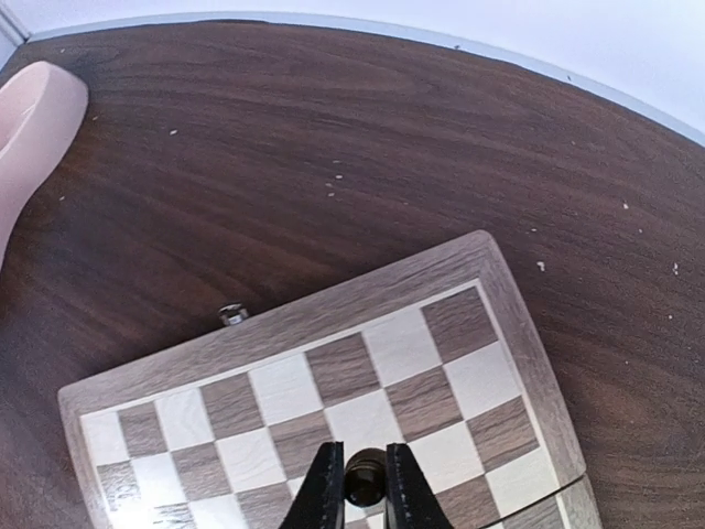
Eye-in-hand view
farthest of the spot at pixel <121, 408> and the spot at pixel <640, 215>: the spot at pixel <640, 215>
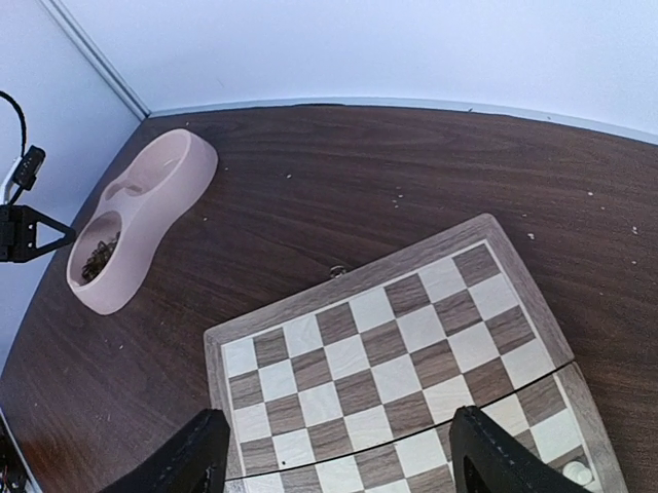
farthest of the spot at pixel <331, 373> and the spot at pixel <450, 479>: the spot at pixel <331, 373>
